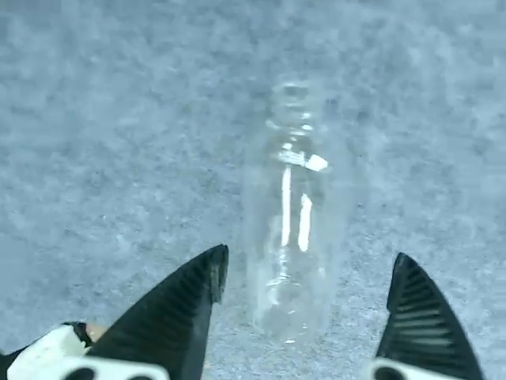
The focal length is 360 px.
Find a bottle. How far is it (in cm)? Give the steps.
Location: (297, 195)
Opposite edges: (243, 211), (350, 211)
Size in the image = 350 - 243 = 107 px
Physical size ≈ 5.1 cm
Depth = focal length × physical size / size in the image = 360 × 5.1 / 107 = 17.2 cm
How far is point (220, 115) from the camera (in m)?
0.153
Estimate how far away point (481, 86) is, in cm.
14.1
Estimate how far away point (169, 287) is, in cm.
10.3
